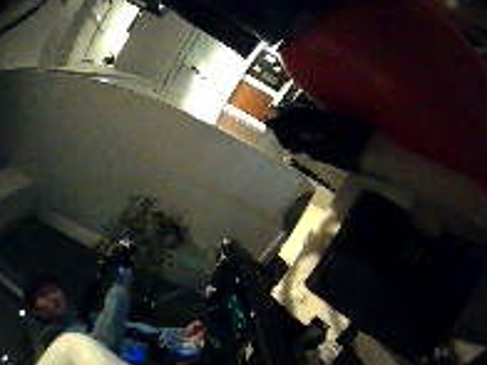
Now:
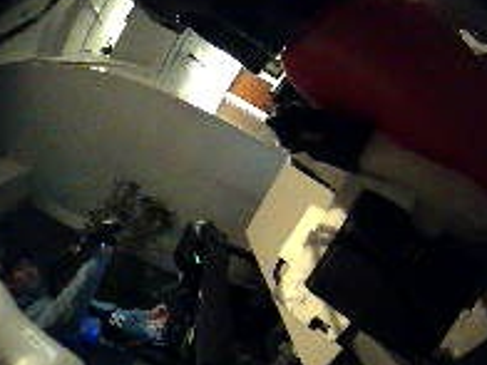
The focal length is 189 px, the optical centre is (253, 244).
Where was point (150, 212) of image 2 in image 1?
[164, 228]
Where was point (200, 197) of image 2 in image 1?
[212, 212]
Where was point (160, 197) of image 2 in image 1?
[173, 212]
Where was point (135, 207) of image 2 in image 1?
[149, 223]
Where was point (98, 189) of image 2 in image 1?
[108, 205]
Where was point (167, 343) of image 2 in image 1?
[208, 360]
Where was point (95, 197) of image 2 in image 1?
[107, 212]
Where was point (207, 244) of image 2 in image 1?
[239, 264]
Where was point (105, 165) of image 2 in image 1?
[116, 180]
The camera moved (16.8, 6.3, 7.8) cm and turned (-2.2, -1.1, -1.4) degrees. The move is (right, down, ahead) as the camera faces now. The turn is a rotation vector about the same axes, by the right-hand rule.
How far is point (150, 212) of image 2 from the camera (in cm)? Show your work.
Same point in image 1: (164, 228)
Lens distortion: too large to triangulate
Estimated depth ~ 189.4 cm
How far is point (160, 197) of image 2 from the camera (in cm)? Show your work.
Same point in image 1: (173, 212)
Lens distortion: too large to triangulate
Estimated depth ~ 181.9 cm
